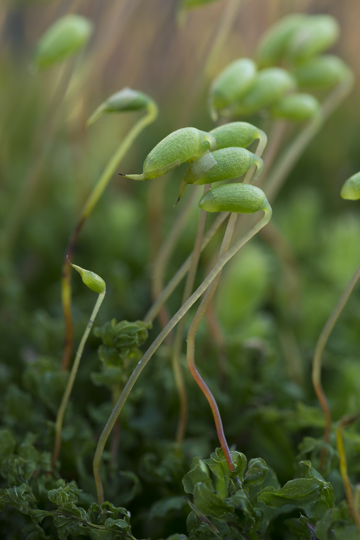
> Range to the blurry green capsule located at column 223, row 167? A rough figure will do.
From where the picture was taken, the blurry green capsule located at column 223, row 167 is about 4 cm away.
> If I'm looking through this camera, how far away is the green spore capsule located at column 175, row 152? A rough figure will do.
By my estimate, the green spore capsule located at column 175, row 152 is 4 cm from the camera.
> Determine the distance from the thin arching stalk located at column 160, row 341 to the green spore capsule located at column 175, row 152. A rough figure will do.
In the real scene, the thin arching stalk located at column 160, row 341 and the green spore capsule located at column 175, row 152 are separated by 1 cm, point to point.
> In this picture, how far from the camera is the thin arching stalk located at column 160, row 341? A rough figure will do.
Seen from the camera, the thin arching stalk located at column 160, row 341 lies at a depth of 4 cm.
